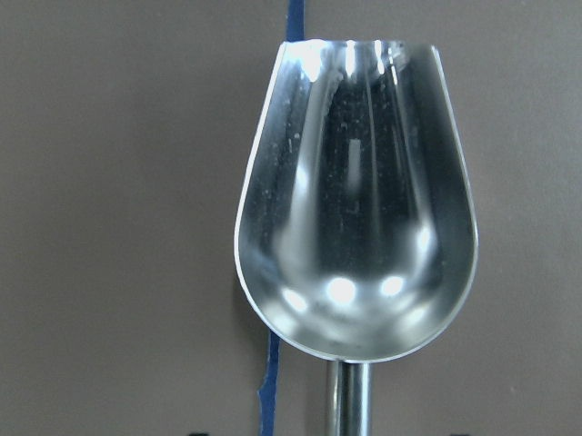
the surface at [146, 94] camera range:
21.7 centimetres
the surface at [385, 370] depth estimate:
21.3 centimetres
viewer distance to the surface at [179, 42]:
21.6 centimetres
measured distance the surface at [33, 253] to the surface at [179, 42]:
13.6 centimetres
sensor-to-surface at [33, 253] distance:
22.3 centimetres
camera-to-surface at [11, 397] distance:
22.5 centimetres
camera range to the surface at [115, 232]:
22.0 centimetres
